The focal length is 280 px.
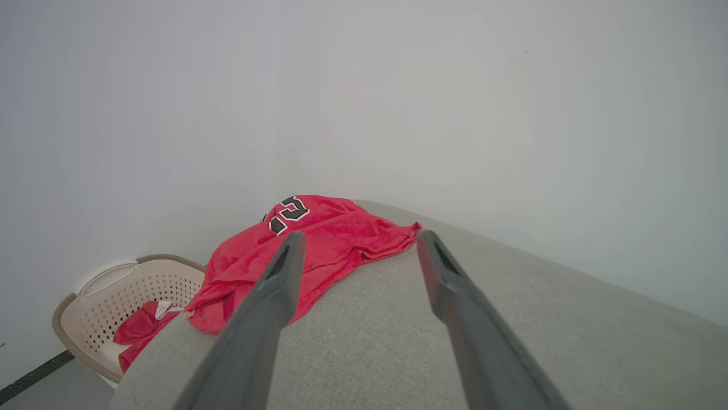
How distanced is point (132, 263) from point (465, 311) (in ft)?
2.441

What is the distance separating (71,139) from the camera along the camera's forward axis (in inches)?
16.88

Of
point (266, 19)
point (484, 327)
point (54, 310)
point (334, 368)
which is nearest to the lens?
point (484, 327)

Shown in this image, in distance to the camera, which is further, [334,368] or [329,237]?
[329,237]

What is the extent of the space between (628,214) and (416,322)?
22.03 inches

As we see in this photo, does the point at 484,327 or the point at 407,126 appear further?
the point at 407,126

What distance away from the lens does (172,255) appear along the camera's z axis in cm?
65.1

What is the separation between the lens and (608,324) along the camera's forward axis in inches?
13.68

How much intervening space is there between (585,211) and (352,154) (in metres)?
0.551

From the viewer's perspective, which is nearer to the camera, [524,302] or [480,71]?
[524,302]

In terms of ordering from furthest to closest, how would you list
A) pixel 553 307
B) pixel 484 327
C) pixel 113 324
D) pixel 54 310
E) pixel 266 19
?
pixel 266 19, pixel 113 324, pixel 54 310, pixel 553 307, pixel 484 327

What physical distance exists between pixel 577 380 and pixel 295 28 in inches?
32.90

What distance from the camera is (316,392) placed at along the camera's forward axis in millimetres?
241

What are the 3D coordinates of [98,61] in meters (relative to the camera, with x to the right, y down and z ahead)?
(-0.426, -0.220, 0.427)

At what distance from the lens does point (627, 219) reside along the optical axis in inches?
22.20

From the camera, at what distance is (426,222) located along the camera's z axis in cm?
54.8

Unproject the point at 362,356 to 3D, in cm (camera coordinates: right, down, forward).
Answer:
(-0.1, 15.5, 27.2)

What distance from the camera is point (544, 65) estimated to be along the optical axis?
52.7 centimetres

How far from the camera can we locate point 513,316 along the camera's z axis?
33.5 centimetres

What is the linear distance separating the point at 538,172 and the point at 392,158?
0.327 meters

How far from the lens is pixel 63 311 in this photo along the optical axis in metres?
0.468

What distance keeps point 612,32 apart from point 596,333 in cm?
51.0

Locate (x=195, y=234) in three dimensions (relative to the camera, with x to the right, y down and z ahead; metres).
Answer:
(-0.440, 0.097, 0.729)
